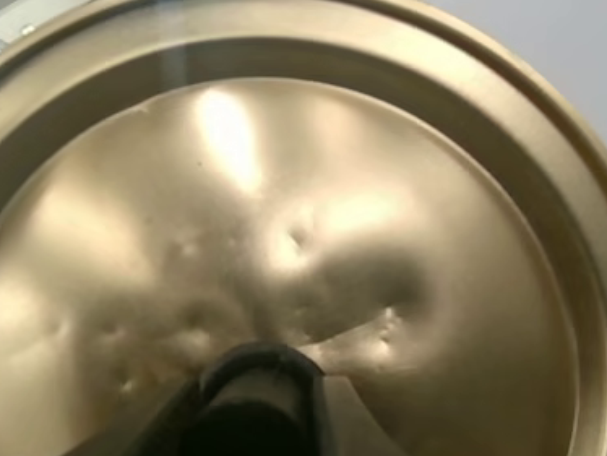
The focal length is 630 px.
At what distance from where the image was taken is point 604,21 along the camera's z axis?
0.352 m

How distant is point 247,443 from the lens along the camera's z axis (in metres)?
0.110

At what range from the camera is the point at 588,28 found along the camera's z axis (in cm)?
35.2

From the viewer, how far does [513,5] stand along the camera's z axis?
0.354m

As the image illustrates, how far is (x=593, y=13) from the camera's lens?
353 millimetres

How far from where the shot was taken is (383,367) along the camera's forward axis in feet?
0.531

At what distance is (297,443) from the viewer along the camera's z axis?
0.360ft
